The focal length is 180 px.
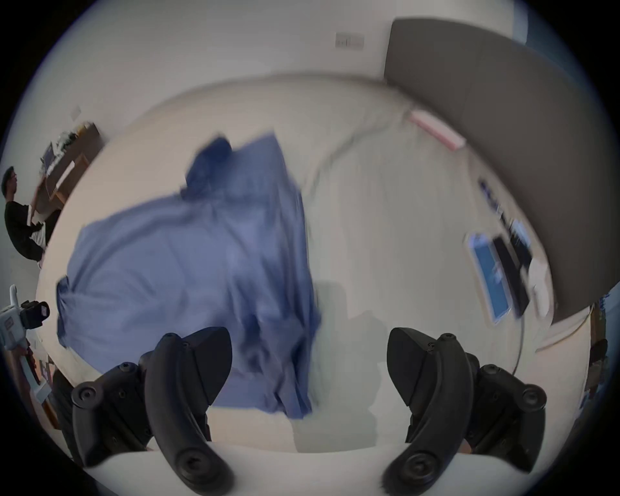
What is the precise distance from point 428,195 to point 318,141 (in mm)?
244

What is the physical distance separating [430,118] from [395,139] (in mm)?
366

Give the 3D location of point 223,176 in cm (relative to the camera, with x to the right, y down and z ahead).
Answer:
(-14.4, -11.9, 26.6)

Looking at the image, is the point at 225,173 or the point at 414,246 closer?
the point at 414,246

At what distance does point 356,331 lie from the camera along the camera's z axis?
0.182 meters

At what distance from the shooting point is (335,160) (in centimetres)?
31.1

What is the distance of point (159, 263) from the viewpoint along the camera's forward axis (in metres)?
0.233

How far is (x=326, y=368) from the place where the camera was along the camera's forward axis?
0.538ft

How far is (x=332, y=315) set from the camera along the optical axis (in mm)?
190

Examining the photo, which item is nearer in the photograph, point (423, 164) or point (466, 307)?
point (466, 307)

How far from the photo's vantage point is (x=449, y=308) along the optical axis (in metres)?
0.188

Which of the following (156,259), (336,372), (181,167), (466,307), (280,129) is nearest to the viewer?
(336,372)

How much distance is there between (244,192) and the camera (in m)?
0.251

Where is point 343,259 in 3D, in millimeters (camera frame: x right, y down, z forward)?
(41, 14, 221)

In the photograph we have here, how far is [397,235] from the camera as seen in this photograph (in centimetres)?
23.8

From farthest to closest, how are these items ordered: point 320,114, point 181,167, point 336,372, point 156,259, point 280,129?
point 320,114 → point 280,129 → point 181,167 → point 156,259 → point 336,372

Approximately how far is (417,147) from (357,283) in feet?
1.304

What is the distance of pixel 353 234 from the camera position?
0.780 ft

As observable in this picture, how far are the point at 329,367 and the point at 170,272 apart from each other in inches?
10.15

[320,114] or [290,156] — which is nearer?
[290,156]

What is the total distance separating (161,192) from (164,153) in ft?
0.637

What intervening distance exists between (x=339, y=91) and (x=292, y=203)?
677mm

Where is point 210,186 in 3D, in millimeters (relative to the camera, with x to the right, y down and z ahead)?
(-164, -102, 260)
